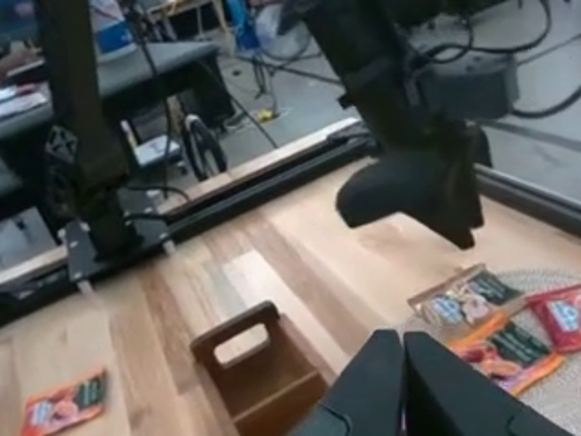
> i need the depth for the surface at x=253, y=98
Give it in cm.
Around 442.1 centimeters.
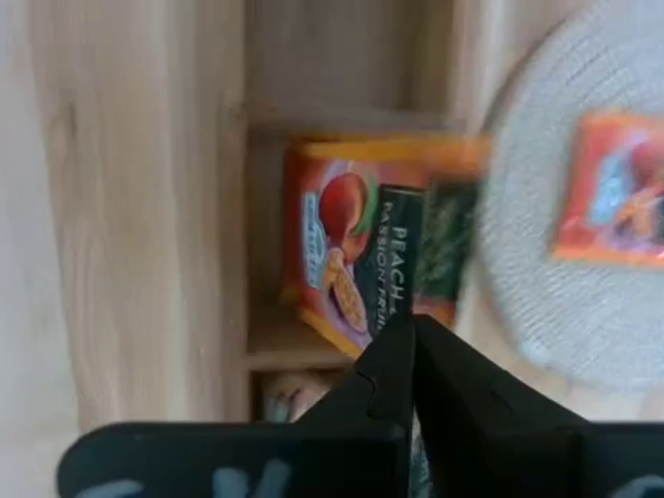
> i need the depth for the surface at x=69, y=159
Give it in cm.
Around 17.7 centimeters.
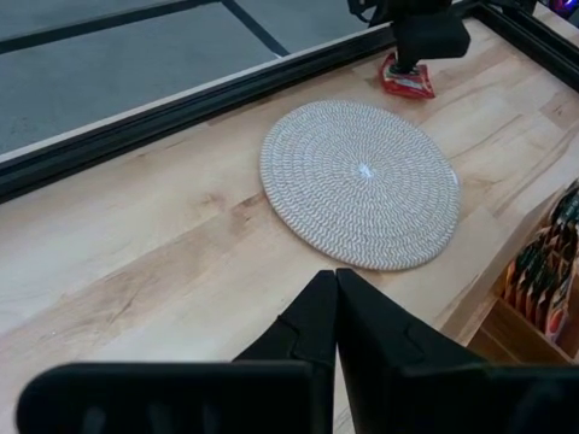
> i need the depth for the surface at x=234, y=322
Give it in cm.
Around 27.9 centimeters.
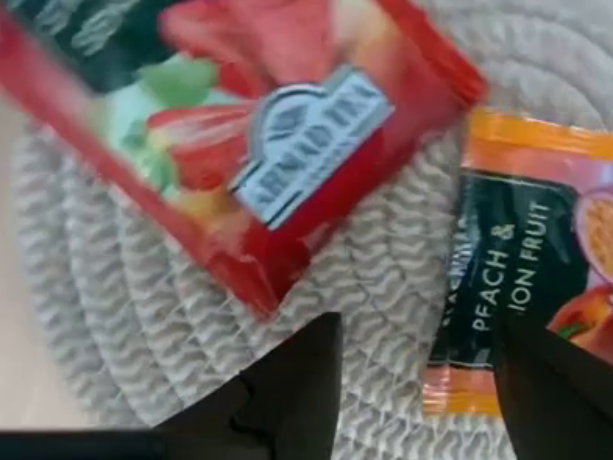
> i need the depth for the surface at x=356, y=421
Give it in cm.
Around 11.1 centimeters.
